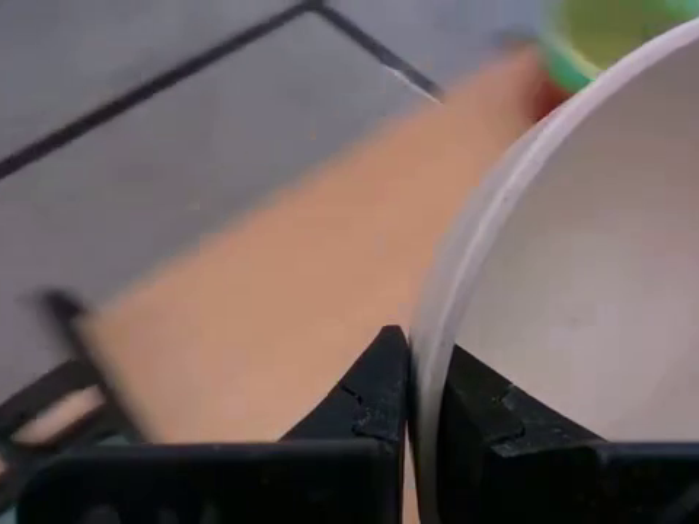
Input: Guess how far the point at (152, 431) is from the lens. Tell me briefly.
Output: Roughly 0.21 m.
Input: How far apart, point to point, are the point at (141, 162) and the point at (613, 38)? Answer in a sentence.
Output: I'd say 1.35 m.
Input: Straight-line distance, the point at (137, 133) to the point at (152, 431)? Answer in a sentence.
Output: That's roughly 1.44 m.
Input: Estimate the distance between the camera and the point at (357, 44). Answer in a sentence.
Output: I'd say 1.66 m.
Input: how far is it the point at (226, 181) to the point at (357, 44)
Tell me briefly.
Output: Close to 0.72 m.
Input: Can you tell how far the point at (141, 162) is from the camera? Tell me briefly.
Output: 1.40 m or so.
